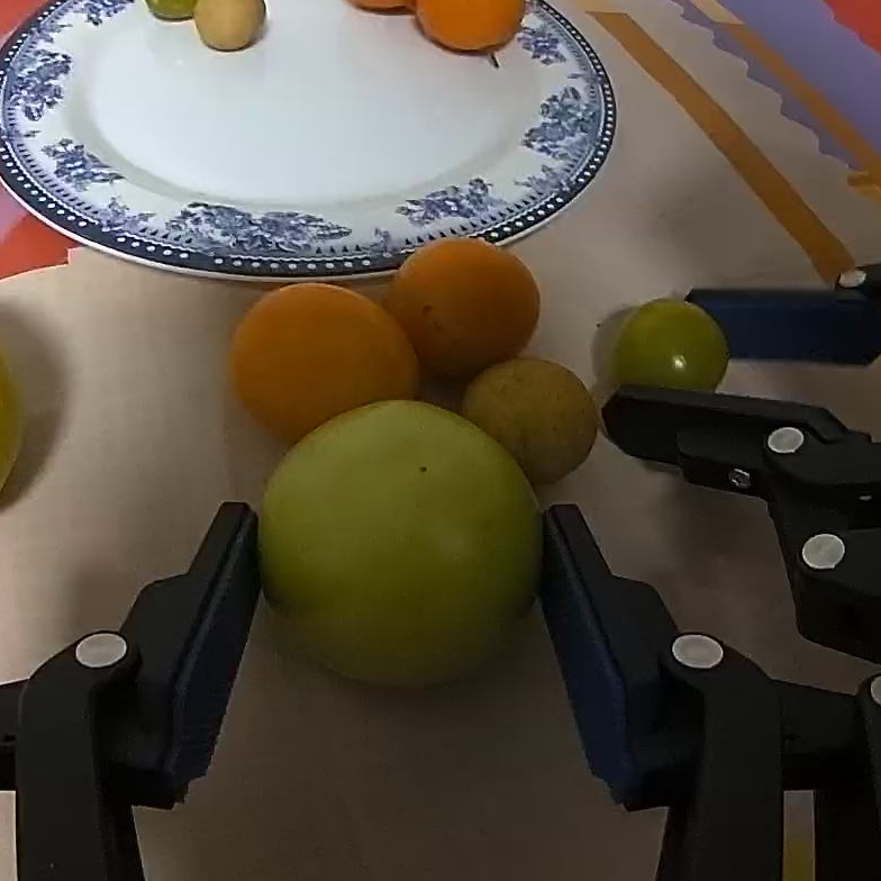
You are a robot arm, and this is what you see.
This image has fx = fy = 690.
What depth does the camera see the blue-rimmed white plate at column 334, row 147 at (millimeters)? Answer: 203 mm.
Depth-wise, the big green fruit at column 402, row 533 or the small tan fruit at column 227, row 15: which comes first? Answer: Should be the big green fruit.
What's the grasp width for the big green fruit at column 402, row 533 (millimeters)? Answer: I'd estimate 44 mm.
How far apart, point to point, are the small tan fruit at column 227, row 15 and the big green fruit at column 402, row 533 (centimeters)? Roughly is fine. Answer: I'd say 20 cm.
